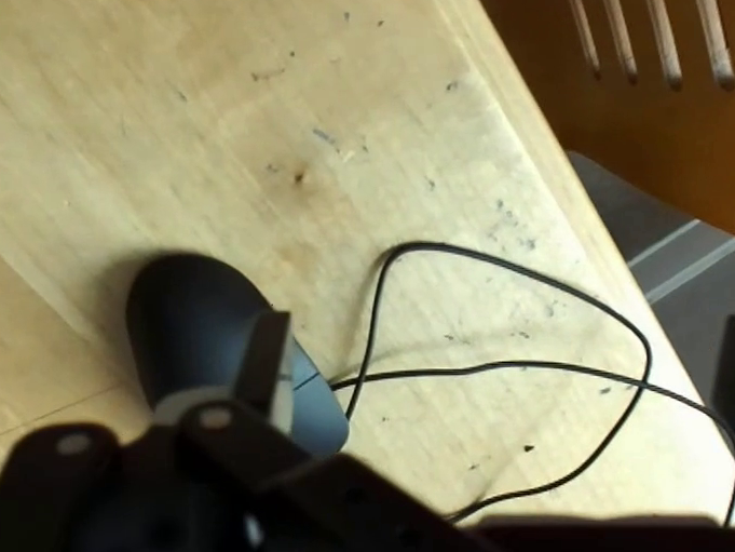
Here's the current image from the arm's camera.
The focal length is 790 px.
What is the depth value of the point at 581,421? Give it in cm. Answer in a sentence.
=> Its depth is about 36.4 centimeters.
Let me check the distance from the point at 213,187 to the point at 60,63. Give it in cm. Answer in a sentence.
=> My estimate is 6.5 centimeters.
What is the depth value of the point at 682,78? Give it in cm. Answer in a sentence.
=> It's 45.9 centimeters away.
The point at 52,107 closer than 10 centimeters to the lens?
=> No.
camera to the point at 213,187 distance pls
Give it in cm. Tell me briefly.
=> 28.5 centimeters or so.
What's the camera depth reading for the point at 461,184? Give it in cm. Answer in a sentence.
=> Its depth is about 30.2 centimeters.
